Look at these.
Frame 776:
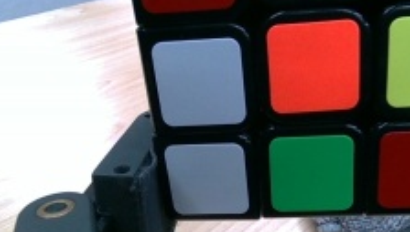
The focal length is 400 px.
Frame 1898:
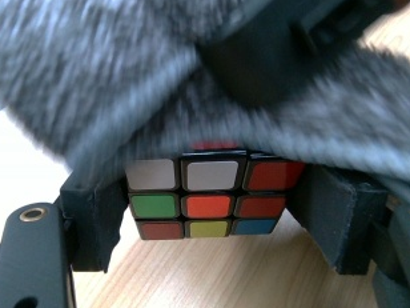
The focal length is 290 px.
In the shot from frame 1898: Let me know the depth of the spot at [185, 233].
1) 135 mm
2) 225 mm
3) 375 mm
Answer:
1
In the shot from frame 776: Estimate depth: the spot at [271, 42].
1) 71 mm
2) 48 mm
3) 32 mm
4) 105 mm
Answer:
1
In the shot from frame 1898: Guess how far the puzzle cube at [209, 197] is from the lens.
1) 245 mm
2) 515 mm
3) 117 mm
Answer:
3
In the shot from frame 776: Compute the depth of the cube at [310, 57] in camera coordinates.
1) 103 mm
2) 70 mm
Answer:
2
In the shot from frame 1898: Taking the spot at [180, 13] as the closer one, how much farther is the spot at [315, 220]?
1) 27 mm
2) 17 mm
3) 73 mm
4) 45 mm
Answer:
4
